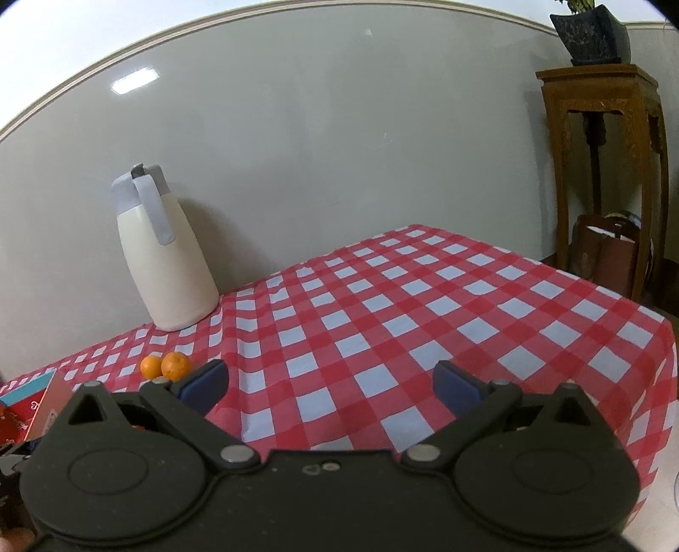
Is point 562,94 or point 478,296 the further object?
point 562,94

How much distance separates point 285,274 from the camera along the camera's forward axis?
56.2cm

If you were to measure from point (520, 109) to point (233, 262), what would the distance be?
85.8 cm

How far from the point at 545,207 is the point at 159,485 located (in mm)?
1064

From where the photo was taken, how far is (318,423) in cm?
23.8

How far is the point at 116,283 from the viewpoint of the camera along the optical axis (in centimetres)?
53.6

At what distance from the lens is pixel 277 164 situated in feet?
1.847

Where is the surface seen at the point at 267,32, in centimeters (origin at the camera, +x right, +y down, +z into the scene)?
(-12.7, -50.6, 46.4)

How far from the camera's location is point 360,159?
0.603 meters

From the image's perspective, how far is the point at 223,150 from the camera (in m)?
0.525

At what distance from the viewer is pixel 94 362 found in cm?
44.4

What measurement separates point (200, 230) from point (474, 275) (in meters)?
0.478

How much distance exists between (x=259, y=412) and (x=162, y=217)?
288 millimetres

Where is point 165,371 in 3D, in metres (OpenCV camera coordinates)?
(-0.191, 0.095, 0.319)

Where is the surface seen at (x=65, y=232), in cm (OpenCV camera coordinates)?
(-54.3, -11.4, 46.8)

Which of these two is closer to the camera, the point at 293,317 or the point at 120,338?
the point at 293,317

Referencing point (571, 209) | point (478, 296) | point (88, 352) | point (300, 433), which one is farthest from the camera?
point (571, 209)

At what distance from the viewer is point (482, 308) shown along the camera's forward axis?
31.1 centimetres

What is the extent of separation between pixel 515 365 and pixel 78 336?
0.783 metres

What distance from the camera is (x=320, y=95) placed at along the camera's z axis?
1.768ft

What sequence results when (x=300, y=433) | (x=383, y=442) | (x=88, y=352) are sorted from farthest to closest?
(x=88, y=352) > (x=300, y=433) > (x=383, y=442)

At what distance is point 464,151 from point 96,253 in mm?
848

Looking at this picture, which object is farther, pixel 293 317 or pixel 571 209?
pixel 571 209
